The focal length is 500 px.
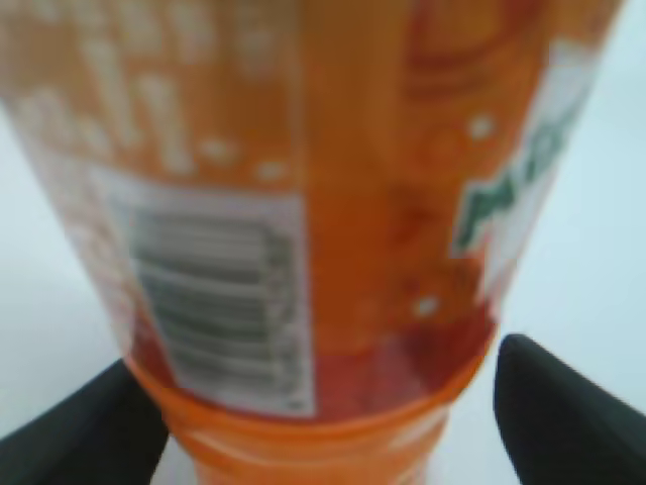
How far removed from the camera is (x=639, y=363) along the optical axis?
0.626ft

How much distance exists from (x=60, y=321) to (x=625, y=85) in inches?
14.52

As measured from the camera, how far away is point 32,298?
0.212 m

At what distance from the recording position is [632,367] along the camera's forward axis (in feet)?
0.623

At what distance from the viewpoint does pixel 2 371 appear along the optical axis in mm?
187

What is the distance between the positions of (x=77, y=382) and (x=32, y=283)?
5.9 centimetres

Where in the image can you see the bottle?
[352, 202]

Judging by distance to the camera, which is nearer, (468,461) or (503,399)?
(503,399)

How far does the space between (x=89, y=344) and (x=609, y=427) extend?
181mm

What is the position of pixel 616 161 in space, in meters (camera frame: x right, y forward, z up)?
(0.165, 0.282, 0.037)

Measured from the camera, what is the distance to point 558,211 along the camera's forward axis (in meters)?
0.252

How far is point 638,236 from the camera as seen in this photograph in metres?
0.240

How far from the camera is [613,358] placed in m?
0.193

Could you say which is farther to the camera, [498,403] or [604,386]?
[604,386]

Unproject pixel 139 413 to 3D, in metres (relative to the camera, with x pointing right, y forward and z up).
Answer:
(-0.037, 0.100, -0.037)

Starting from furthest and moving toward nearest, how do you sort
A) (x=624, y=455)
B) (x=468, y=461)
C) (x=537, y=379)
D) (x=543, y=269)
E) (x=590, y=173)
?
(x=590, y=173) → (x=543, y=269) → (x=468, y=461) → (x=537, y=379) → (x=624, y=455)

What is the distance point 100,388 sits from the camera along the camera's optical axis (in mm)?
93

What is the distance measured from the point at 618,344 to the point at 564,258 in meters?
0.046
